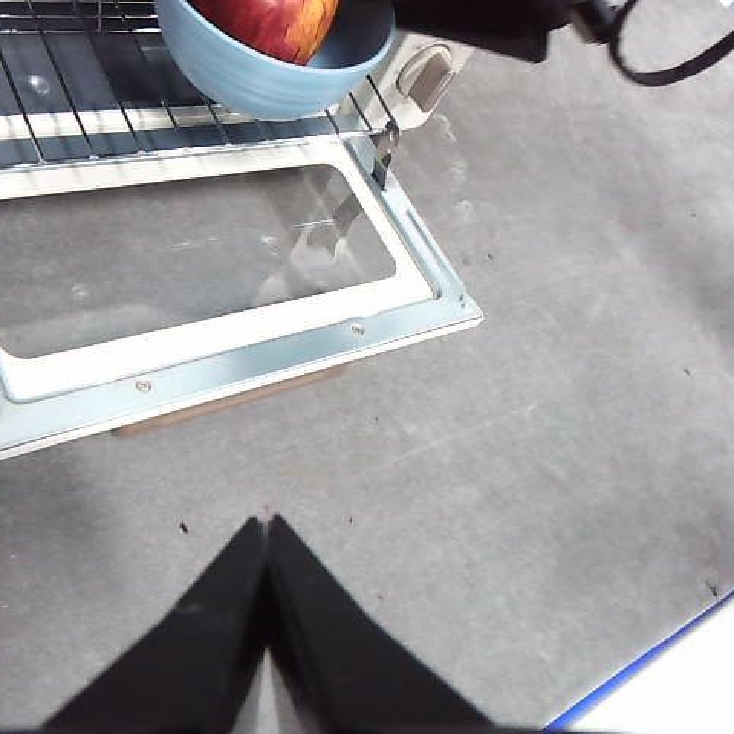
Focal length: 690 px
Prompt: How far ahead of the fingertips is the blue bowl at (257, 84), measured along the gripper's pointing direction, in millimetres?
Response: approximately 238 millimetres

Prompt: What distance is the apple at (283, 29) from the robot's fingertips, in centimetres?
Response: approximately 27.8 centimetres

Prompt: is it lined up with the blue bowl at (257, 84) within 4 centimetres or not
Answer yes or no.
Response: no

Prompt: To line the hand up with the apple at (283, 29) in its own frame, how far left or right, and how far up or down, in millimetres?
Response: right by 7 millimetres, up by 105 millimetres

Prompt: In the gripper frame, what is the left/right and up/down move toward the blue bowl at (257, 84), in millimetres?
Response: left by 5 millimetres, up by 81 millimetres

